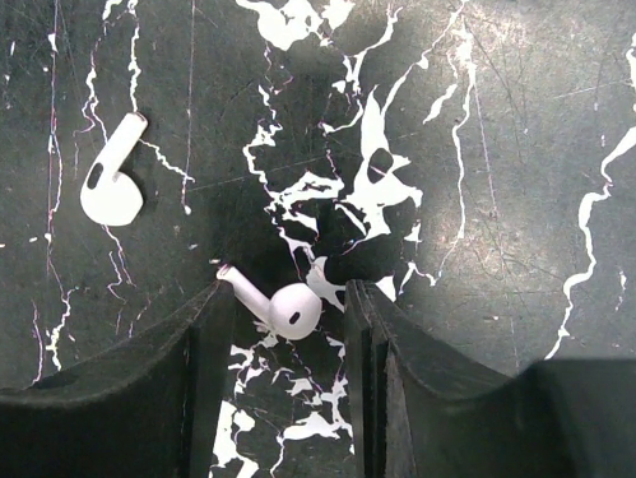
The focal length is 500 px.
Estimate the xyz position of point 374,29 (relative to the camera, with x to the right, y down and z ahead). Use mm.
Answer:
(14, -54, 128)

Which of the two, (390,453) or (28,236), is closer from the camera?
(390,453)

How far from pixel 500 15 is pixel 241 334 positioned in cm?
11.8

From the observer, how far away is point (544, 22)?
4.87 inches

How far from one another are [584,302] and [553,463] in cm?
12.7

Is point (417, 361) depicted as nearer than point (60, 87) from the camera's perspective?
Yes

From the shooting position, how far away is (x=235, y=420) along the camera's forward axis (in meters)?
0.174

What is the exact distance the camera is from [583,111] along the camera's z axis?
0.426ft

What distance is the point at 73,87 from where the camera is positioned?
14.1 cm

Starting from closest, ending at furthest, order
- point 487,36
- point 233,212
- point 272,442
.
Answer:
point 487,36
point 233,212
point 272,442

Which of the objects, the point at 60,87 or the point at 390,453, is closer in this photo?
the point at 390,453

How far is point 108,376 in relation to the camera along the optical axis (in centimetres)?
7.7

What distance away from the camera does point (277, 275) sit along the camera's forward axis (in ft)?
0.506

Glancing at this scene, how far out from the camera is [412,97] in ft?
0.436

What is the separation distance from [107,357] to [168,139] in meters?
0.075

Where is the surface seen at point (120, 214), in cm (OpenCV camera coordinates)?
(-5.7, -0.7, 14.5)

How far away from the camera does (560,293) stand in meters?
0.147

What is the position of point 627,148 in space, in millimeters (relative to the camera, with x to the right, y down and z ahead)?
(82, -24, 132)

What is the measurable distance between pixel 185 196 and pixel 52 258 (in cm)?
5.1

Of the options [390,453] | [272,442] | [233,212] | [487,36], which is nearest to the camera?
[390,453]

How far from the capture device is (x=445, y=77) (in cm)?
13.0

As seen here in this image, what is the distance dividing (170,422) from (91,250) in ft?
0.306

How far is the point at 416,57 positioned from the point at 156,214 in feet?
0.286
